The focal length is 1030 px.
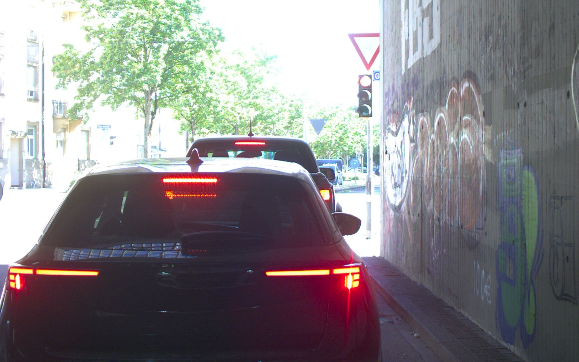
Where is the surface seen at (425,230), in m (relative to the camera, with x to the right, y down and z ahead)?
(1.64, 0.62, 12.30)

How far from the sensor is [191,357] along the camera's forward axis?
433cm

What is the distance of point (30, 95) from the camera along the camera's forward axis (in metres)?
57.8

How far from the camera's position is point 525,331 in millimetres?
7492

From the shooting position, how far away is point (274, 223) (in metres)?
4.65

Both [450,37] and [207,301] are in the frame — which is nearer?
[207,301]

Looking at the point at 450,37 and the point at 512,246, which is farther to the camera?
the point at 450,37

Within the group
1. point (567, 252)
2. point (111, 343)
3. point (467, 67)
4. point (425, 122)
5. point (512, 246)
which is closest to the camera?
point (111, 343)

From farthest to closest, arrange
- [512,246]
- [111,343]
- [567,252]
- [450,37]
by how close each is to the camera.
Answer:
[450,37]
[512,246]
[567,252]
[111,343]

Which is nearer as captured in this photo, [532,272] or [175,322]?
[175,322]

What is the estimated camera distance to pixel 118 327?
4348 mm

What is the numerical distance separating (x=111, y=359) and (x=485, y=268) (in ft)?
17.2

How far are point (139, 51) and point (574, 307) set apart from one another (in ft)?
183

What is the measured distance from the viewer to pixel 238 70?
67.2 meters

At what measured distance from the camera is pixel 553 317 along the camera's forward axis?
6831 millimetres

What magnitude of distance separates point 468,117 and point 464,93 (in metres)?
0.31

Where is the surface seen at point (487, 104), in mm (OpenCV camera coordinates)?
(1704, -616, 8793)

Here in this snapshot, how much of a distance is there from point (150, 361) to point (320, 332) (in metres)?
0.73

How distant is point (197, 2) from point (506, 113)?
158ft

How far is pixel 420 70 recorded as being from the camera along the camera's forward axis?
12.7 m

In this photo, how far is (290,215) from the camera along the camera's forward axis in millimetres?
4666

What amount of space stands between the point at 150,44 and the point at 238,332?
175 feet

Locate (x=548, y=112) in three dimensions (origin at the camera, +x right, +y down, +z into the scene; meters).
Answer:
(1.74, -0.43, 6.88)
